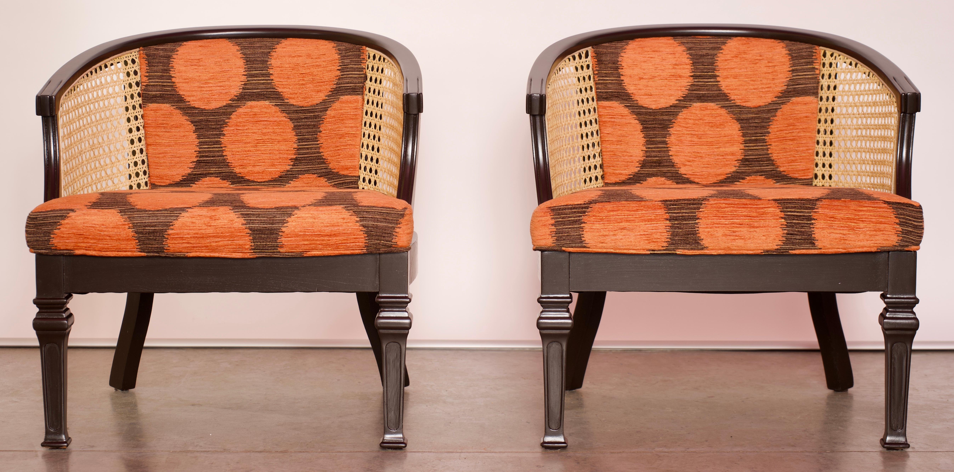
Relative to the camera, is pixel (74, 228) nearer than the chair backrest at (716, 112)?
yes
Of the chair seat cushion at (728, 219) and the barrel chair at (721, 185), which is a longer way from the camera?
the barrel chair
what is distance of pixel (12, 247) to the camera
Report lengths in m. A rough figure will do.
~2.1 metres
